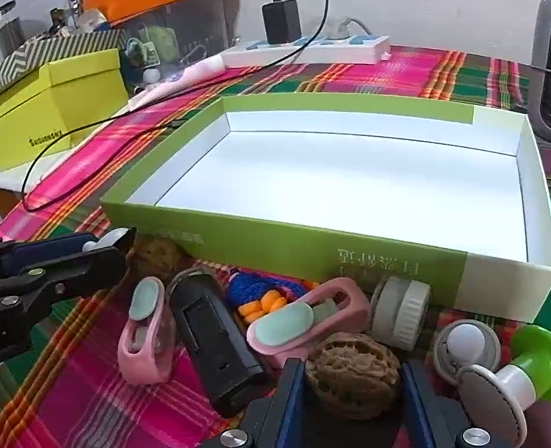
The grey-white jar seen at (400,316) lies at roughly 0.116 m from the camera.
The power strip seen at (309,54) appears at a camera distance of 0.453 m.
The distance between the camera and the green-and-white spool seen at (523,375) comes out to 0.086 m.
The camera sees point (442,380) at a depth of 0.112 m.
